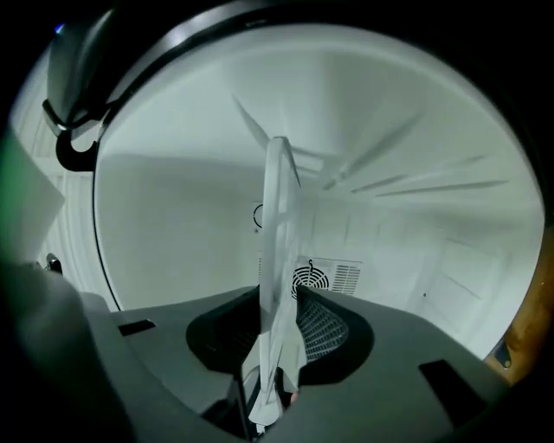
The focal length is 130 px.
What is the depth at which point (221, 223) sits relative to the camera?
0.237m

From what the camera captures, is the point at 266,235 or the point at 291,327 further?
the point at 291,327

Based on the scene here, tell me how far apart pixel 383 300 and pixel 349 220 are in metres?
0.200

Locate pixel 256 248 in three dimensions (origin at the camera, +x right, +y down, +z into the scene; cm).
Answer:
(-4.2, 4.9, 24.1)

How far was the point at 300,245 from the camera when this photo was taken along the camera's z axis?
0.737 ft

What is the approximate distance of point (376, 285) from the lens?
8.24 inches

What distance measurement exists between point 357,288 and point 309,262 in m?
0.114

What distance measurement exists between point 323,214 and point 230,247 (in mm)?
182

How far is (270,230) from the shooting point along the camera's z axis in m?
0.080

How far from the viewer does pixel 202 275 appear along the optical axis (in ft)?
0.814

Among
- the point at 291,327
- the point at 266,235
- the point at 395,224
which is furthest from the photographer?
the point at 291,327

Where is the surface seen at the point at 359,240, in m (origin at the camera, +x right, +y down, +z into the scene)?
(0.141, 0.031, 0.207)

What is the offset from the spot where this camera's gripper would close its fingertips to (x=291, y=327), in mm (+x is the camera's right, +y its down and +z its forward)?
(34, 178, 135)

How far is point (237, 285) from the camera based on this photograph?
0.250 meters

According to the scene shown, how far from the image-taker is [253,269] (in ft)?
0.808

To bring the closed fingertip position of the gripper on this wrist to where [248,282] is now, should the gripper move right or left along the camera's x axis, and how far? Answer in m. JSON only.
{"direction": "left", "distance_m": 0.055}

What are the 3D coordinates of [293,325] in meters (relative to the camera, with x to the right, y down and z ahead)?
(0.032, 0.226, 0.241)

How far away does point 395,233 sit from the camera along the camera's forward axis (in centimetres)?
19.2

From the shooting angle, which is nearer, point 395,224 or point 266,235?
point 266,235

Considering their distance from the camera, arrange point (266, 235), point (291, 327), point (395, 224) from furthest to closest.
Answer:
1. point (291, 327)
2. point (395, 224)
3. point (266, 235)

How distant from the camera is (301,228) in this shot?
222 mm

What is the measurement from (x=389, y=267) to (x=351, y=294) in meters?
0.091

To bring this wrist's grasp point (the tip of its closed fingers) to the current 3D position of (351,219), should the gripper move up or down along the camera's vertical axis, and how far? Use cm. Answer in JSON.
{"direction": "up", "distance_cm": 5.8}

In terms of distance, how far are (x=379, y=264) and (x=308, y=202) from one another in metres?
0.179

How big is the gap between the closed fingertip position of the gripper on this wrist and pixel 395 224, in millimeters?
239

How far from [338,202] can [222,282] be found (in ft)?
0.902
